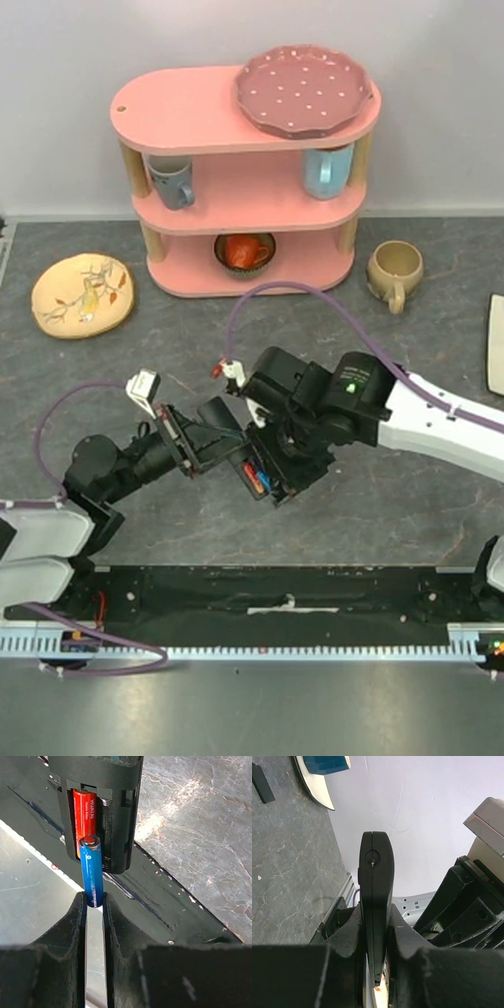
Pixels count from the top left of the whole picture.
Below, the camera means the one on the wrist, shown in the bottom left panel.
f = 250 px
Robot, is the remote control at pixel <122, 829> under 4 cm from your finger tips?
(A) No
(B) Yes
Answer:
A
